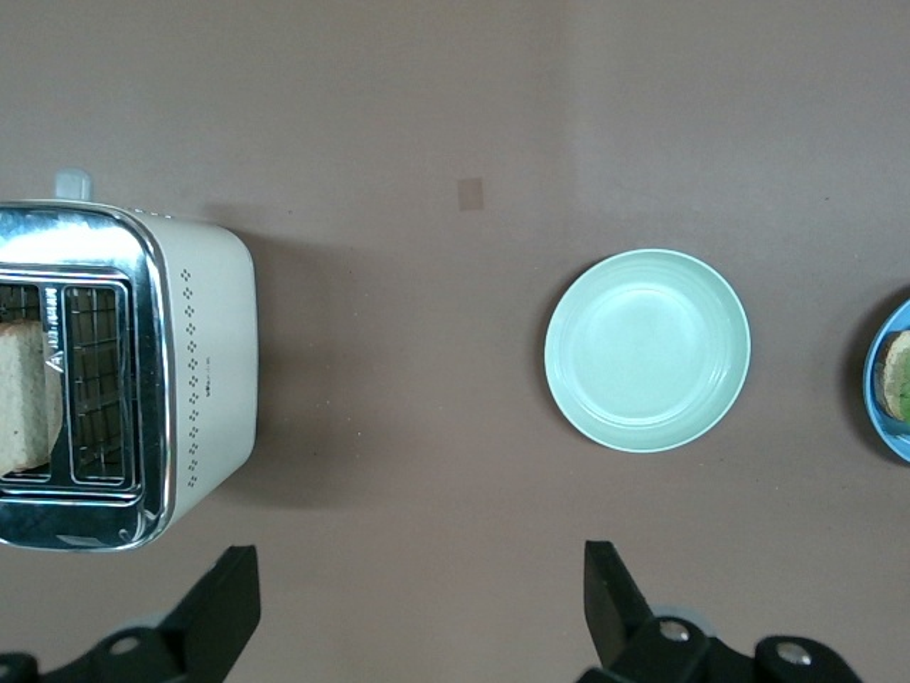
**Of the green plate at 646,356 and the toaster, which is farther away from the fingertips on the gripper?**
green plate

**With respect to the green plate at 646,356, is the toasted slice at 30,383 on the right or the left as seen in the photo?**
left

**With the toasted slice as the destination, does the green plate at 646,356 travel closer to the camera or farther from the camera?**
closer

